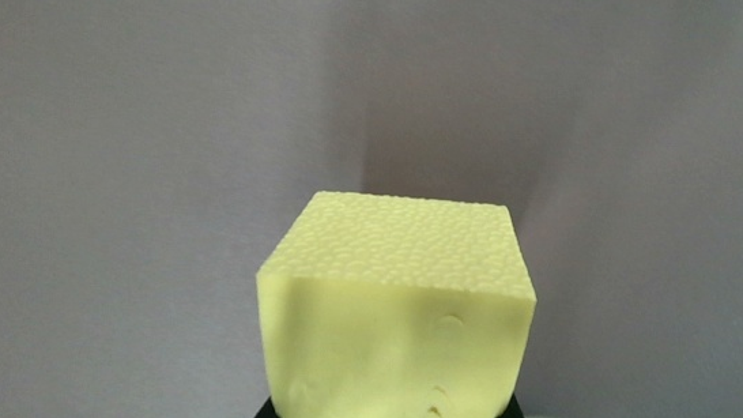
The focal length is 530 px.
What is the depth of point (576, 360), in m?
0.240
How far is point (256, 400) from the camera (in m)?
0.237
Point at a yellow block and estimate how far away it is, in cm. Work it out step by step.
Position in the image: (395, 300)
Endpoints: (263, 340), (519, 361)
Size in pixels = √((519 - 263)² + (361 - 340)²) = 257 px
True size ≈ 5.8 cm
Distance from the camera = focal length · true size / size in pixels = 530 · 5.8 / 257 = 12.0 cm
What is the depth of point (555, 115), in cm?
20.3
